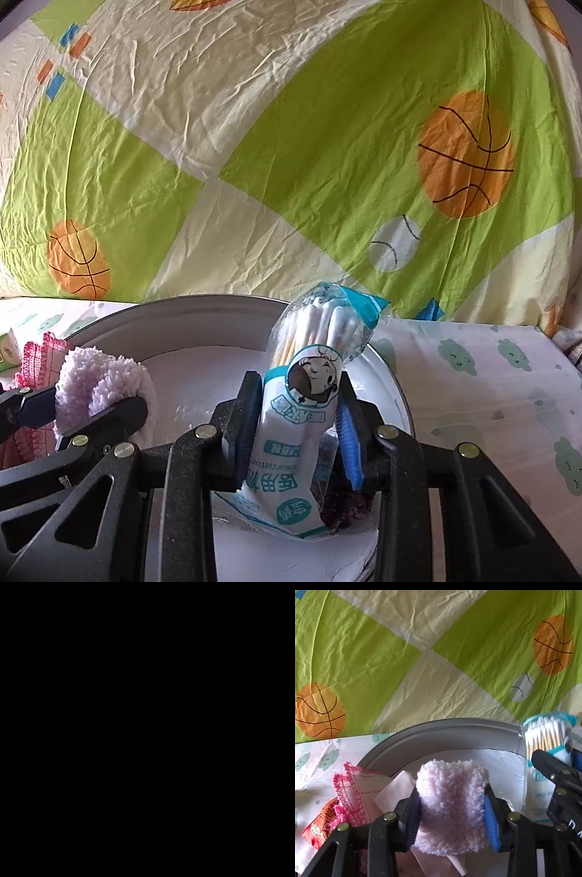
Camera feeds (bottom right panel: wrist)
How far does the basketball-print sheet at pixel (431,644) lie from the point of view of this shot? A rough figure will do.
In camera coordinates, the basketball-print sheet at pixel (431,644) has a depth of 10 inches.
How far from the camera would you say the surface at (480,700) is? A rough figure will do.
From the viewpoint of this photo, the surface at (480,700) is 13 inches away.
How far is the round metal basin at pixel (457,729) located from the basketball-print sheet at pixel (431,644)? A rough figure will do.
The real-world distance between the round metal basin at pixel (457,729) and the basketball-print sheet at pixel (431,644) is approximately 6 inches.
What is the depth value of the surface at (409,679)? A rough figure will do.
From where the picture was taken, the surface at (409,679) is about 12 inches away.
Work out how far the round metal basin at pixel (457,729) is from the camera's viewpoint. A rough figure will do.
In this image, the depth of the round metal basin at pixel (457,729) is roughly 10 inches.
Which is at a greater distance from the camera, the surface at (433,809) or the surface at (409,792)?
Of the pair the surface at (433,809) and the surface at (409,792), the one farther out is the surface at (409,792).
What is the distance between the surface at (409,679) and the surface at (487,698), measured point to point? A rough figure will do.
The Euclidean distance from the surface at (409,679) to the surface at (487,698) measures 7 inches.
